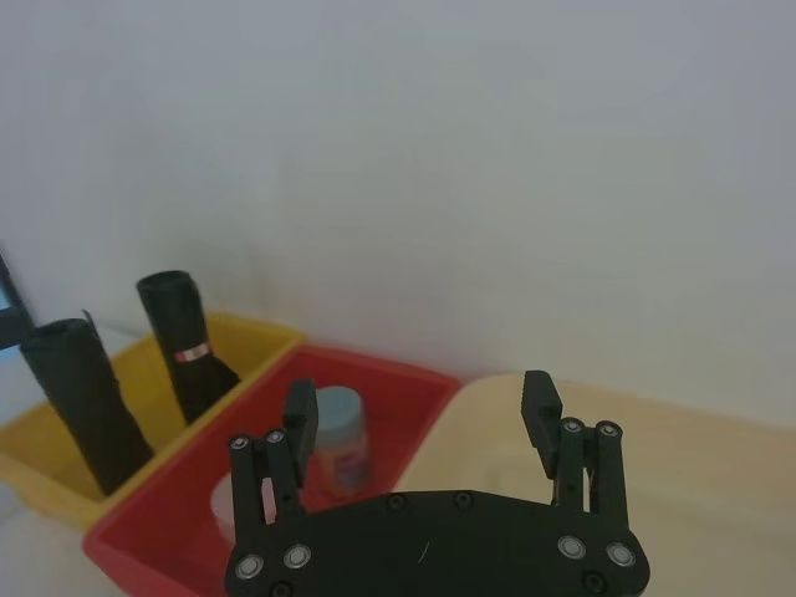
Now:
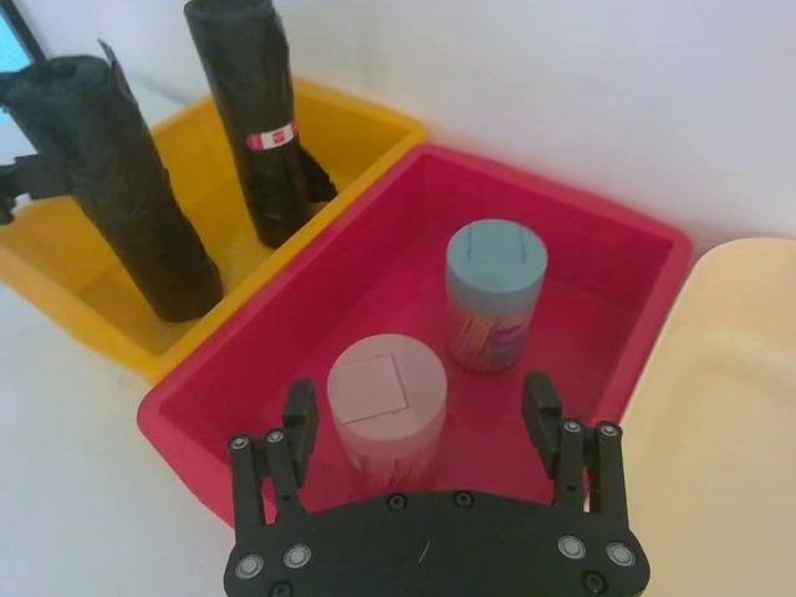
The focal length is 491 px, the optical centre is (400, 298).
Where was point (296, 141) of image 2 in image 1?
[210, 354]
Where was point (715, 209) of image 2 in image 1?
[477, 362]
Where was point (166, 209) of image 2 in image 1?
[115, 407]
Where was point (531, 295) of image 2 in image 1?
[354, 430]
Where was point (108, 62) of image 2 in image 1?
[87, 321]
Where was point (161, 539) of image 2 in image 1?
out of view
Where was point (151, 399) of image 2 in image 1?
[93, 531]
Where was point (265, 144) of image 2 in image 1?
[187, 358]
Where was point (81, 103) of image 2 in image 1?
[68, 346]
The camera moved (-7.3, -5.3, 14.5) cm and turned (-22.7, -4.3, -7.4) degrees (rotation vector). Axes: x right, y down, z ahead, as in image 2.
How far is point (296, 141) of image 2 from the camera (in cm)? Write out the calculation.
Same point in image 1: (210, 354)
Lens distortion: small
Without the rotation = (210, 354) rotated by (22.7, 4.3, 7.4) degrees = (251, 133)
Shift in x = 251 - 296 = -45 px
Pixels from centre = 251 - 400 = -149 px
Depth = (focal length * move right - pixels from centre * move ahead) / shift = (491 * (-7.3) - (-149) * 14.5) / (-45) = (-3584.3 - (-2160.5)) / (-45) = -1423.8 / (-45) = 31.6 cm
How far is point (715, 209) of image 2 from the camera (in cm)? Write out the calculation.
Same point in image 1: (477, 362)
Lens distortion: small
Without the rotation = (477, 362) rotated by (22.7, 4.3, 7.4) degrees = (522, 176)
Shift in x = 522 - 715 = -193 px
Pixels from centre = 522 - 400 = 122 px
Depth = (focal length * move right - pixels from centre * move ahead) / shift = (491 * (-7.3) - 122 * 14.5) / (-193) = (-3584.3 - 1769) / (-193) = -5353.3 / (-193) = 27.7 cm
